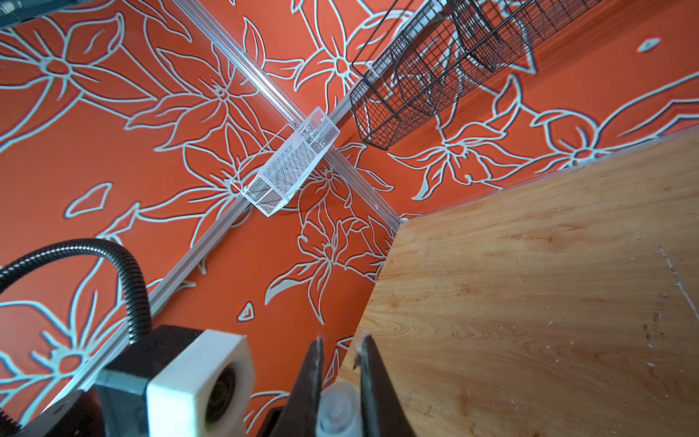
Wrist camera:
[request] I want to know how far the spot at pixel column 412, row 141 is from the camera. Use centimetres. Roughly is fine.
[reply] 65 cm.
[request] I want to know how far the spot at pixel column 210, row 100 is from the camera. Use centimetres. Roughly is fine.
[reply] 63 cm.
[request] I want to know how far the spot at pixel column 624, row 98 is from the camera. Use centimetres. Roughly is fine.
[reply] 41 cm.
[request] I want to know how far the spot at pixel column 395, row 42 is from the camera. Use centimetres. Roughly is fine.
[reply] 46 cm.
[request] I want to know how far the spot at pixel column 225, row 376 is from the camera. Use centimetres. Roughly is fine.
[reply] 10 cm.
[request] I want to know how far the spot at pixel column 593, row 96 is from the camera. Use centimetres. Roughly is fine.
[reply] 43 cm.
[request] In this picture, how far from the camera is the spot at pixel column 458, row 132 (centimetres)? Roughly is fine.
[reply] 57 cm.
